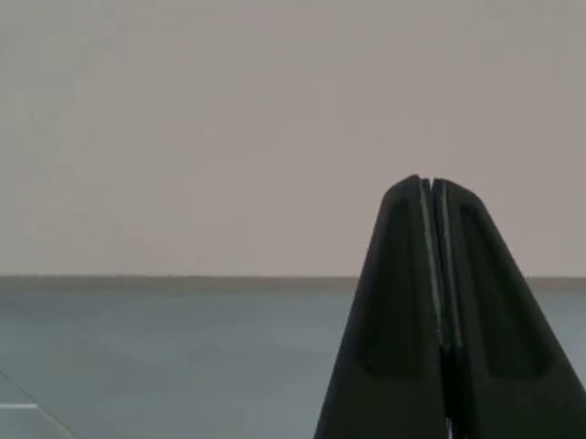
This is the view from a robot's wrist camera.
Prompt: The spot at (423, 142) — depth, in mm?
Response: It's roughly 429 mm from the lens.

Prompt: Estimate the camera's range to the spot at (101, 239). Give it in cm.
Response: Depth: 39.9 cm.

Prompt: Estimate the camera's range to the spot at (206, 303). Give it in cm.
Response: Depth: 40.9 cm.

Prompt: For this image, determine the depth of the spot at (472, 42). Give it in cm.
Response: 50.8 cm from the camera.

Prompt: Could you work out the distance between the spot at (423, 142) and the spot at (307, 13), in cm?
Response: About 20.8 cm apart.

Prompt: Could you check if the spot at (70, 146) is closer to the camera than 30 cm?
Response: nope

